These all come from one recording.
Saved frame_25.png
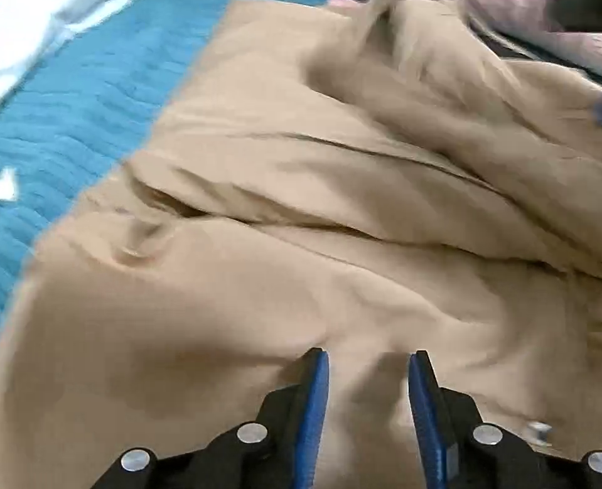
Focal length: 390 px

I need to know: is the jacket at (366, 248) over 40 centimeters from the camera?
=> Nope
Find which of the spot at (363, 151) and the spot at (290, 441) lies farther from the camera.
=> spot at (363, 151)
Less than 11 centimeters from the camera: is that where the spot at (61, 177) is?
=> Nope
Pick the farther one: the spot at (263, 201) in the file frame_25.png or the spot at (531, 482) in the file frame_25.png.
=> spot at (263, 201) in the file frame_25.png
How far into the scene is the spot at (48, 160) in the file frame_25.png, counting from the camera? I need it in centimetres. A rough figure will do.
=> 22
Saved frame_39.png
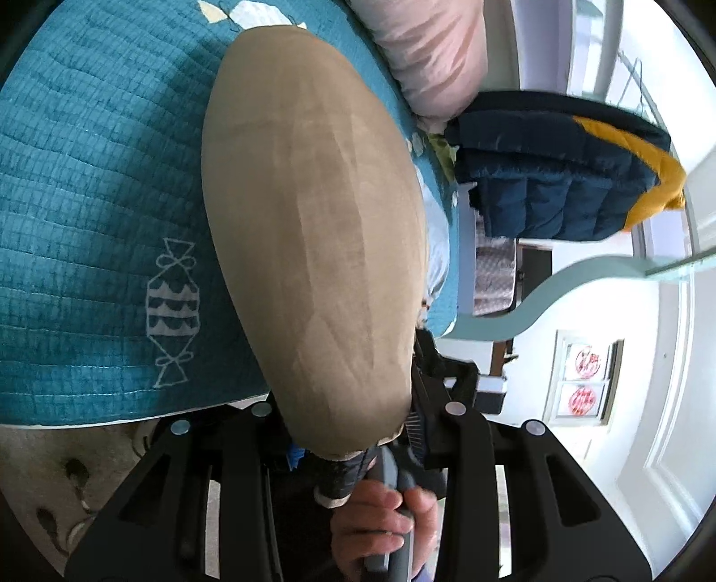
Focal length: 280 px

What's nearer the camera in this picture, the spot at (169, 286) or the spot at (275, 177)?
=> spot at (275, 177)
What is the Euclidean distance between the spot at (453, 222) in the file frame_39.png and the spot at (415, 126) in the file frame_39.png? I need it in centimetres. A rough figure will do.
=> 52
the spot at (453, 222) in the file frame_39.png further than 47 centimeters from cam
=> Yep
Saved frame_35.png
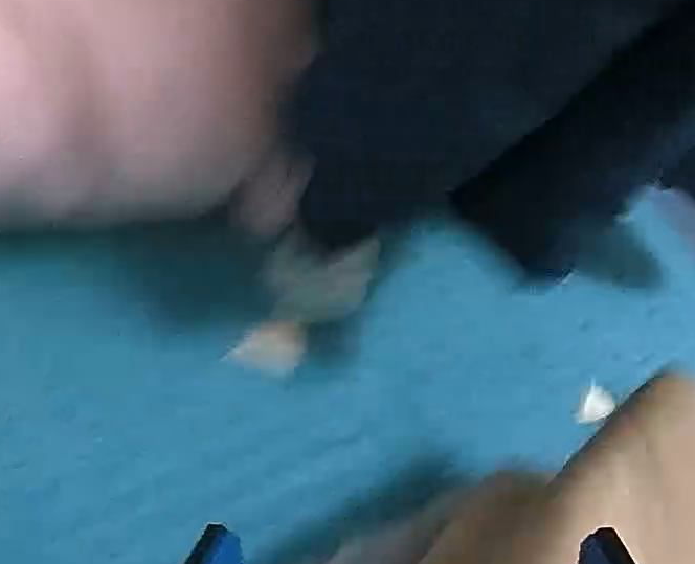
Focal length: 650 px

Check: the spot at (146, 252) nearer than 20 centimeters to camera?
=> Nope
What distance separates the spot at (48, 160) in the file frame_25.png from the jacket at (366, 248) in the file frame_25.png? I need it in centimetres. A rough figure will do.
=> 22
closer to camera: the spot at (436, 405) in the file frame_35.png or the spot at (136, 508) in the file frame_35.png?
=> spot at (136, 508) in the file frame_35.png
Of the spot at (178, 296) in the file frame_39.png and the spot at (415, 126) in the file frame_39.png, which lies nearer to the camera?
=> spot at (178, 296) in the file frame_39.png
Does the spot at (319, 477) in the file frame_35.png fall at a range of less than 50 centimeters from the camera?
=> Yep
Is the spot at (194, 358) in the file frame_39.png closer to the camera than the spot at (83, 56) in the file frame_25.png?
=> Yep
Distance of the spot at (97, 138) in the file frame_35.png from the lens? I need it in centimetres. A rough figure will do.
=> 27
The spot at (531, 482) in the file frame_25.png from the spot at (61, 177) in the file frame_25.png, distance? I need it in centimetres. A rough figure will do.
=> 27
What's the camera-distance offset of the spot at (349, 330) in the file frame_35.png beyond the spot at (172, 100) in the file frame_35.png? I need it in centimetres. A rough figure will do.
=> 9
